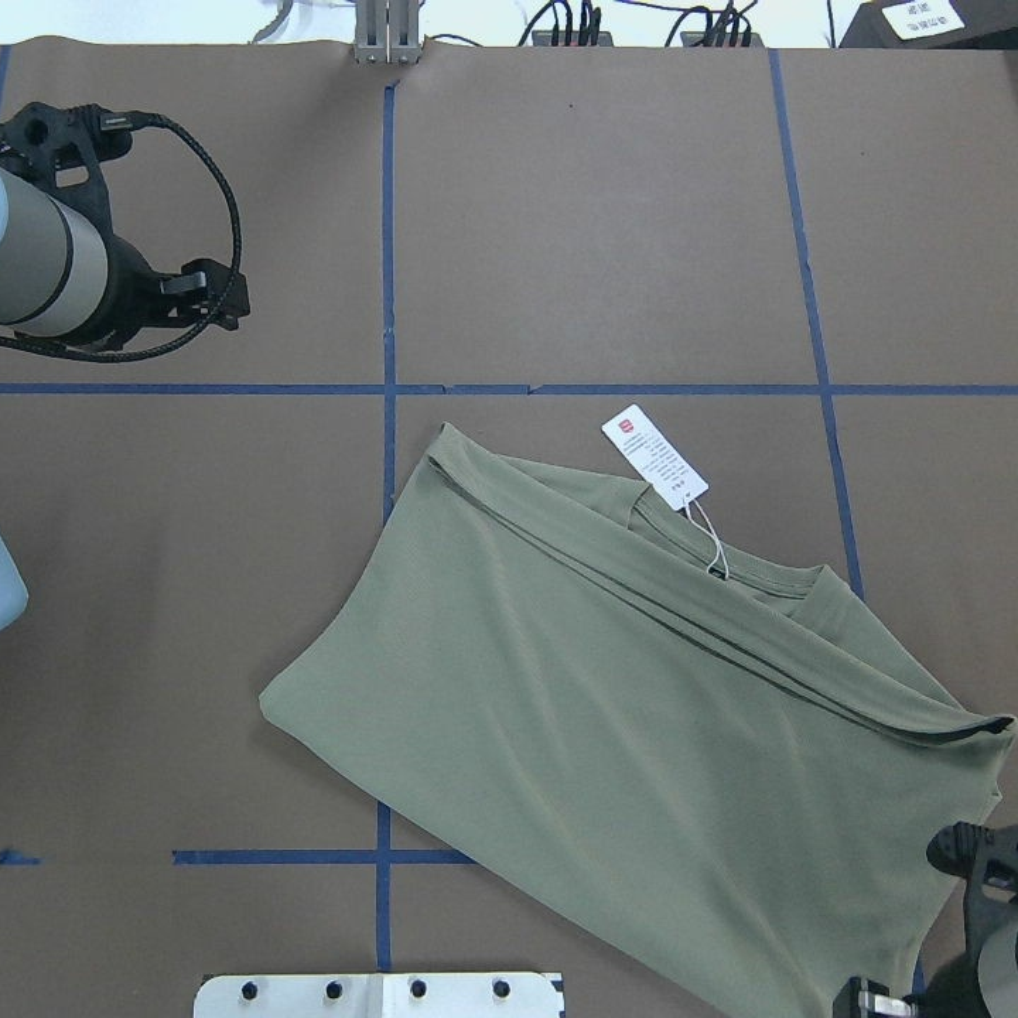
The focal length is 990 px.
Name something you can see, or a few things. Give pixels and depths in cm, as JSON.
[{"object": "aluminium frame post", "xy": [386, 31], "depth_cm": 99.4}]
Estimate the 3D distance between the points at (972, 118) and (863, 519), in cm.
48.1
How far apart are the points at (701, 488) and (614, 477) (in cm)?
7.8
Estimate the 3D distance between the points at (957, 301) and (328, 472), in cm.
61.7
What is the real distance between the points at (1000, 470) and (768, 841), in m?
0.397
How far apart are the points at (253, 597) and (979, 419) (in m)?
0.667
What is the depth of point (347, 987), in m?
0.709
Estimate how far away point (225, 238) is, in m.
0.956
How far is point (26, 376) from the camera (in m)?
0.899
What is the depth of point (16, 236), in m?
0.467
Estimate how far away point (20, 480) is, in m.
0.863
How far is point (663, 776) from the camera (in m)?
0.771
